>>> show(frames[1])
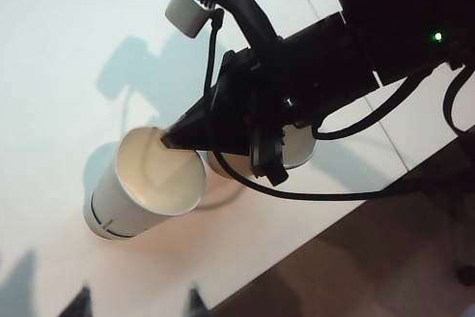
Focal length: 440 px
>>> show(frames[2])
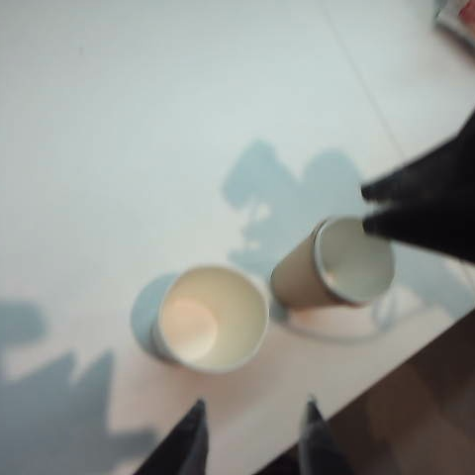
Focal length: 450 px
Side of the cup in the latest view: right.
